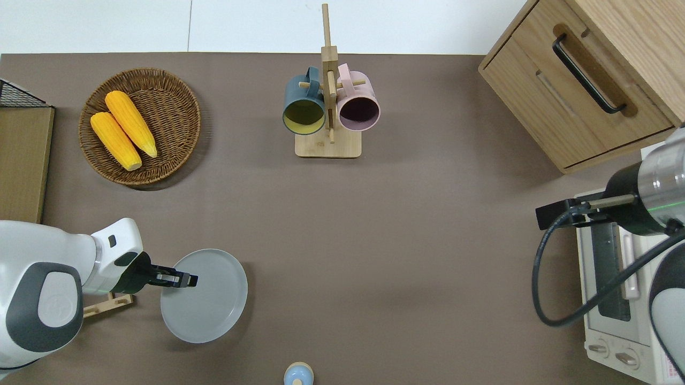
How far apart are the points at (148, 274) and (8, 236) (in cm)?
20.4
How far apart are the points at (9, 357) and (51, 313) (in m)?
0.062
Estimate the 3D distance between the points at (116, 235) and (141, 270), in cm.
7.9
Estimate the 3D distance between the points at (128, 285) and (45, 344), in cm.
16.0
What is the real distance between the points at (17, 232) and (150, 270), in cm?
19.8
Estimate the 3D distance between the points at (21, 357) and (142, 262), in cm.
20.1
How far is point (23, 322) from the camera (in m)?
0.426
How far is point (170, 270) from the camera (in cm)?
68.2
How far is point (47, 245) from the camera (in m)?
0.488
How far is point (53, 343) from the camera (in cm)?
44.9
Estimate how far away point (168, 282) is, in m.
0.683
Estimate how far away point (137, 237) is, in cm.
56.8
